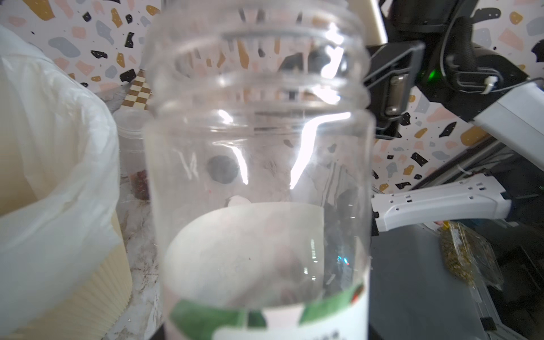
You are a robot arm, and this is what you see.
Looking through the camera, the surface at 331,318 is about 61 mm away.
When the surface at 131,115 and the surface at 336,288 are compared by distance to the camera, the closer is the surface at 336,288.
The distance from the camera to the surface at 477,206 comes out to 329 mm.
The image puts the surface at 335,327 at a depth of 62 mm.
The image puts the surface at 149,291 at a depth of 321 mm.
